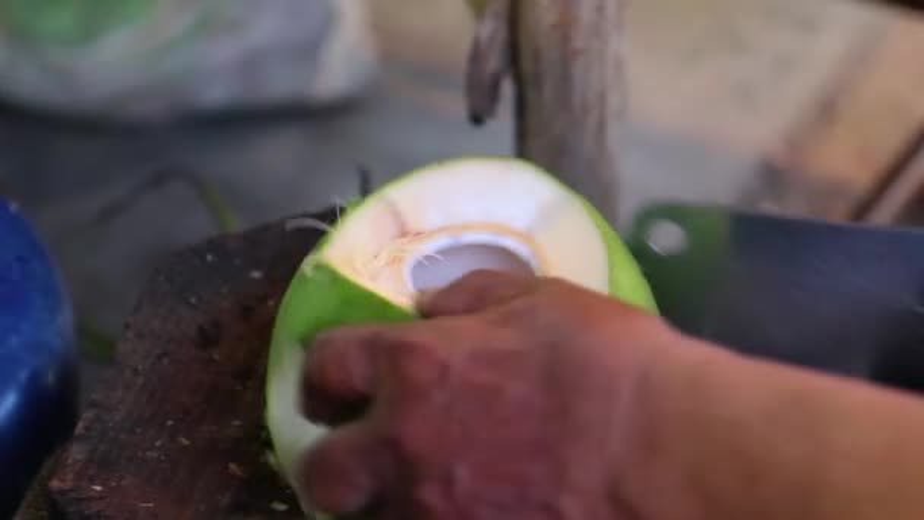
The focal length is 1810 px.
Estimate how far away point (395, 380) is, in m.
0.674
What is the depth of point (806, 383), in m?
0.638
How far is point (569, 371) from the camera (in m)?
0.651
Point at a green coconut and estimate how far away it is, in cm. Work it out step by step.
Location: (433, 256)
Edge pixels: (272, 341), (582, 198)
Apparent size = sqrt((582 - 272)^2 + (341 - 198)^2) = 341 px
Real size ≈ 15.0 cm
Distance from the camera = focal length * real size / apparent size = 1810 * 15.0 / 341 = 79.6 cm
